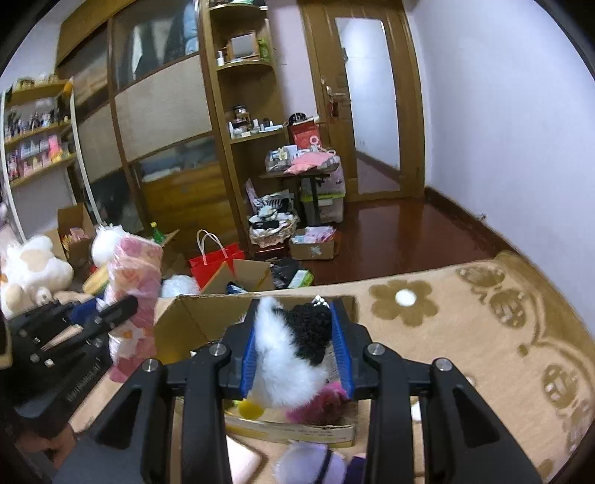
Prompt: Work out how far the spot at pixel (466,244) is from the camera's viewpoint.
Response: 120.7 centimetres

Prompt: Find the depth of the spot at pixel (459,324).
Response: 27.5 centimetres

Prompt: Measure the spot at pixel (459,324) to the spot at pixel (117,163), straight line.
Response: 178.3 centimetres

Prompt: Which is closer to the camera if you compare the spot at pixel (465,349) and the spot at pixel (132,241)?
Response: the spot at pixel (132,241)

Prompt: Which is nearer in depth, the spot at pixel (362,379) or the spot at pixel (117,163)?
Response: the spot at pixel (362,379)

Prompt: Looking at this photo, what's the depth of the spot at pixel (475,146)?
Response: 107.2 centimetres

